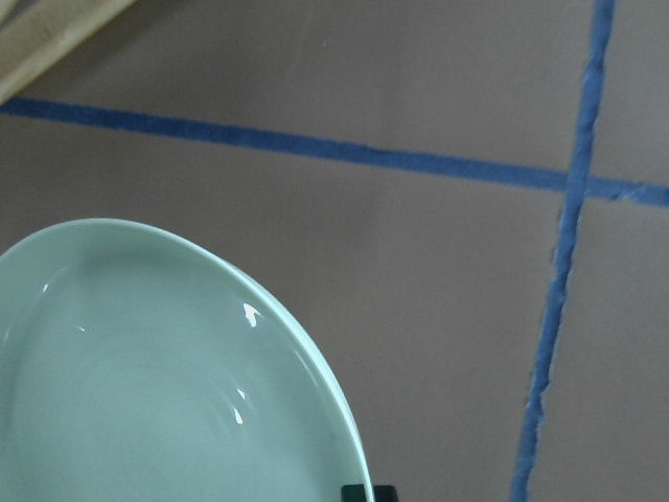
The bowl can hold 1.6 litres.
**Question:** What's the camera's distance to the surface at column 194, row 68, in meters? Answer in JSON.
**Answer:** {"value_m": 0.265}

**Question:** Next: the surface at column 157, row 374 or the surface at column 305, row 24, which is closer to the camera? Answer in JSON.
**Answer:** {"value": "surface at column 157, row 374"}

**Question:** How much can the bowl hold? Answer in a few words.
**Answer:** 1.6 litres

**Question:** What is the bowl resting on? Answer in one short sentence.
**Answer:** The bowl is on a tiled surface.

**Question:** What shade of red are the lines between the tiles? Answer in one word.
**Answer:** Blue

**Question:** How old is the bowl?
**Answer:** Can't tell from the photo.

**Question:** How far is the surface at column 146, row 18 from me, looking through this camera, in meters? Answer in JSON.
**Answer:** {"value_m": 0.266}

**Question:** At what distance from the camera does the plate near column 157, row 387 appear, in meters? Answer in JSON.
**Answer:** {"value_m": 0.191}

